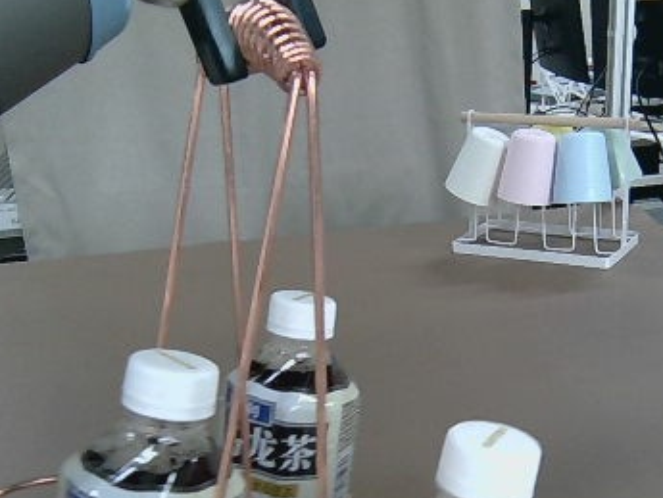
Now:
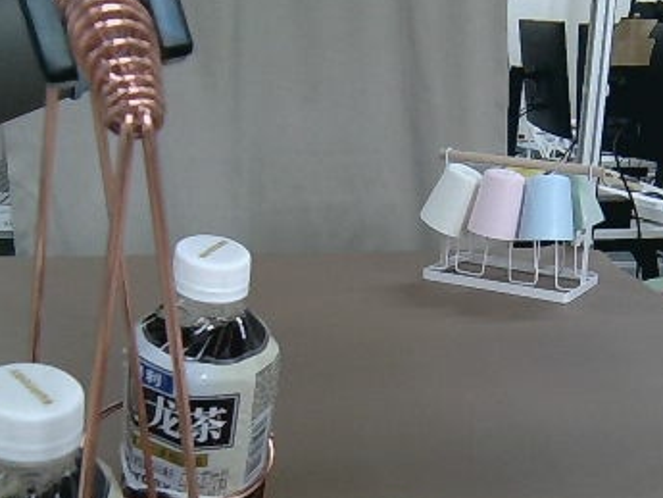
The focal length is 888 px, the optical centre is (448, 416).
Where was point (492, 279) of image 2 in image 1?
[527, 248]
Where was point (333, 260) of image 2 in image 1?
[356, 239]
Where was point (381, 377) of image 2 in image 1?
[422, 371]
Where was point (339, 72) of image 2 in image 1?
[344, 33]
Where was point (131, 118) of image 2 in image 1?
moved
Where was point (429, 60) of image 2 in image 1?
[437, 13]
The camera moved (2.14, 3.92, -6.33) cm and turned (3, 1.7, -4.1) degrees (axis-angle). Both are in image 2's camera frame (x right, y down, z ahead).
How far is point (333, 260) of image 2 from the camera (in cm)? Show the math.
Same point in image 1: (356, 239)
Lens distortion: small
Without the rotation = (356, 239) rotated by (-3, -1.7, 4.1) degrees = (341, 279)
Disparity in y = 279 - 260 = 19 px
Pixels from centre = 279 - 416 = -137 px
Depth = (focal length * move down - pixels from centre * move ahead) / disparity = (888 * 3.92 - (-137) * (-6.33)) / 19 = (3480.96 - 867.21) / 19 = 2613.75 / 19 = 137.6 cm
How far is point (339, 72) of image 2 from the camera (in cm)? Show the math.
Same point in image 1: (344, 33)
Lens distortion: small
Without the rotation = (344, 33) rotated by (-3, -1.7, 4.1) degrees = (345, 79)
Disparity in y = 79 - 72 = 7 px, too small to triangulate
Estimated depth ≈ 189.8 cm
